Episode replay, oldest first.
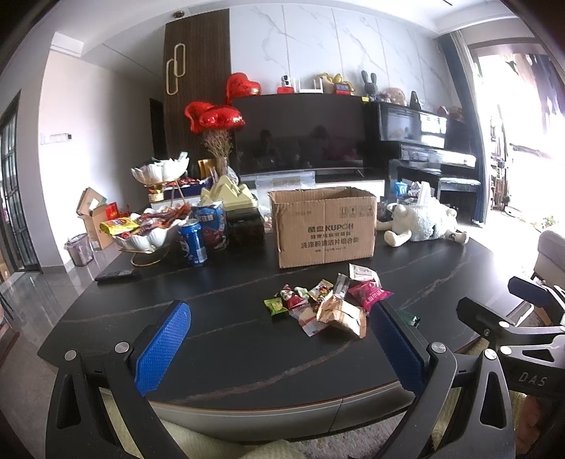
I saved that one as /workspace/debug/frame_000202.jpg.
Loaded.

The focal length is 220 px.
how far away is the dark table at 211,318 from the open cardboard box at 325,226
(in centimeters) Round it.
29 cm
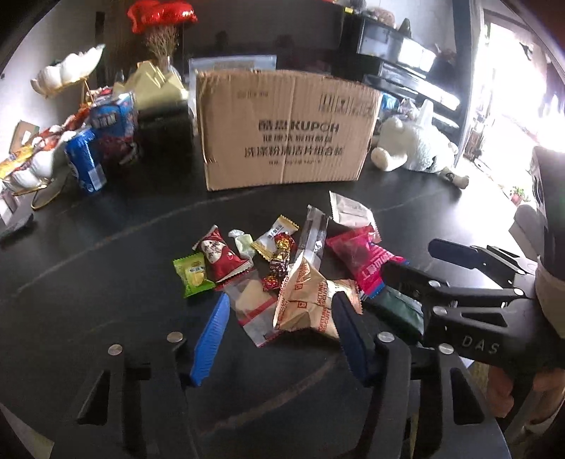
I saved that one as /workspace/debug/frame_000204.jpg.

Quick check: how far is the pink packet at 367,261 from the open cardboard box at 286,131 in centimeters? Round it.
17 cm
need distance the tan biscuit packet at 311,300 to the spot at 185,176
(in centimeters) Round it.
27 cm
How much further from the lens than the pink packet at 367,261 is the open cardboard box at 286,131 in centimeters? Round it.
4 cm
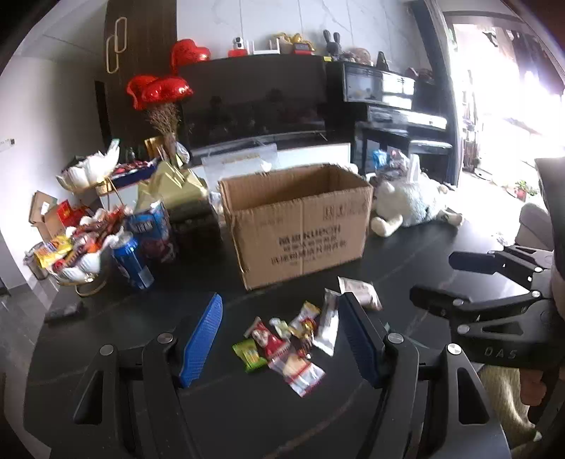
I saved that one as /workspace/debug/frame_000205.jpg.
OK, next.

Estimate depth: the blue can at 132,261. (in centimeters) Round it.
33 cm
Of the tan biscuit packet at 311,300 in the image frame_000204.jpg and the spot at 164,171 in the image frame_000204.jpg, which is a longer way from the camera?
the spot at 164,171 in the image frame_000204.jpg
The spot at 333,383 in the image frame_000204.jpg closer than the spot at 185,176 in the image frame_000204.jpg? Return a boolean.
true
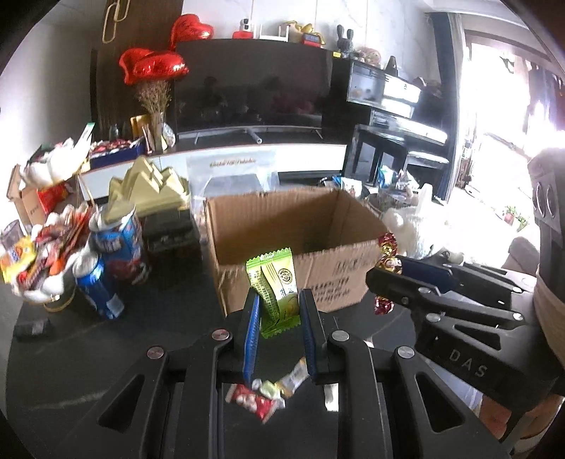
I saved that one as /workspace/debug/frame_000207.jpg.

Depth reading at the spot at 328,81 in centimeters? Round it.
138 cm
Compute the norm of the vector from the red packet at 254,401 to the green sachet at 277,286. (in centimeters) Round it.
20 cm
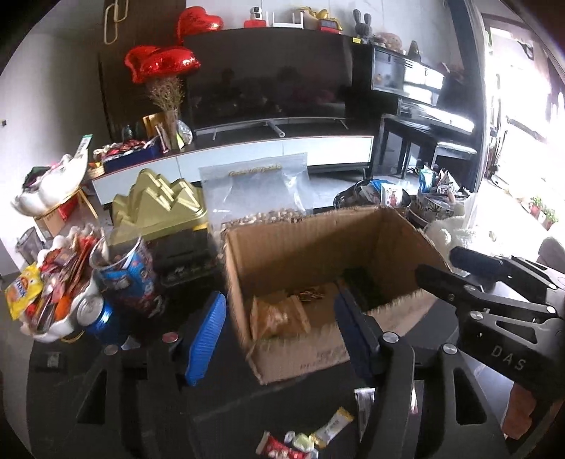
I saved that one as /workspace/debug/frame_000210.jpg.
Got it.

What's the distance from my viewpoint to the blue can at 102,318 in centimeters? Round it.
20 cm
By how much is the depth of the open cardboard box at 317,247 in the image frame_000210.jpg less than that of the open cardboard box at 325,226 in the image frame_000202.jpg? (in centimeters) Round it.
15 cm
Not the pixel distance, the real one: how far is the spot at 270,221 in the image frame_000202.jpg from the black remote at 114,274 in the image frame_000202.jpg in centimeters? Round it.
53 cm
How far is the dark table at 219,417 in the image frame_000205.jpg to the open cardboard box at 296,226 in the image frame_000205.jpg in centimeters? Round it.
28 cm
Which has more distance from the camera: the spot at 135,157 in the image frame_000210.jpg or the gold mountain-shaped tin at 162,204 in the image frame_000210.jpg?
the spot at 135,157 in the image frame_000210.jpg
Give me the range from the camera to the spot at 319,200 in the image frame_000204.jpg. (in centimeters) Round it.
29 cm
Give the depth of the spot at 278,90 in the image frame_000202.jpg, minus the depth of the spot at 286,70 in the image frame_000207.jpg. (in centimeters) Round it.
29 cm
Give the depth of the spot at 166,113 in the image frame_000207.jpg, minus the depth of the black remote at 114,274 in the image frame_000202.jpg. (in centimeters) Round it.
69 cm
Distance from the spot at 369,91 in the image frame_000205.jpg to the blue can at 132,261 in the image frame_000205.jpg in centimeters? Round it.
205 cm
